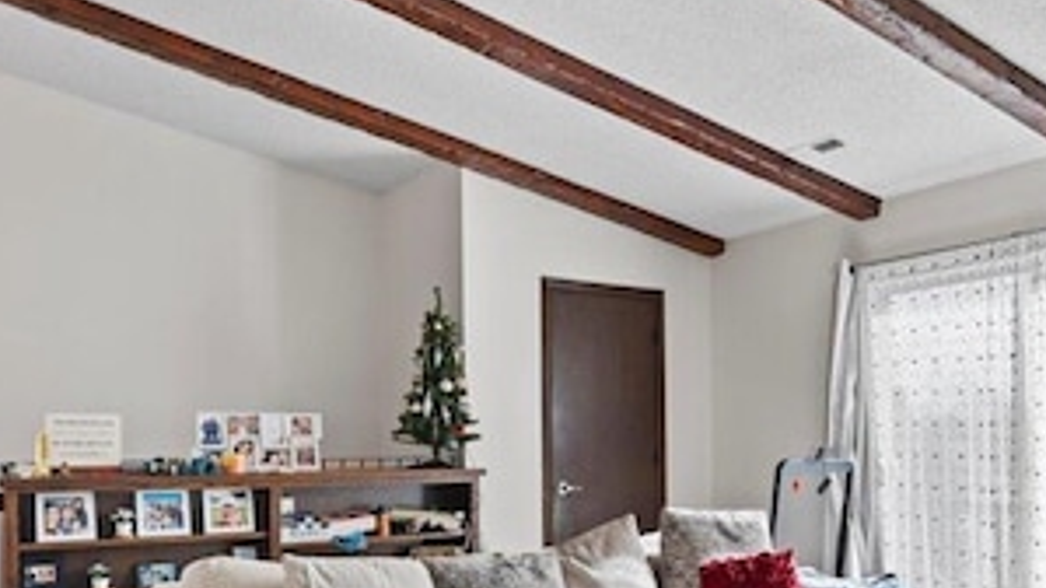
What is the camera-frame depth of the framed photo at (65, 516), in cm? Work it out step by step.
Edge pixels: (33, 516), (96, 516)
Physical size parallel to the image plane ~ 25.3 cm
Apparent size = 96 - 33 = 63 px
Focal length ~ 1050 px
Depth = focal length * physical size / apparent size = 1050 * 25.3 / 63 = 421.7 cm
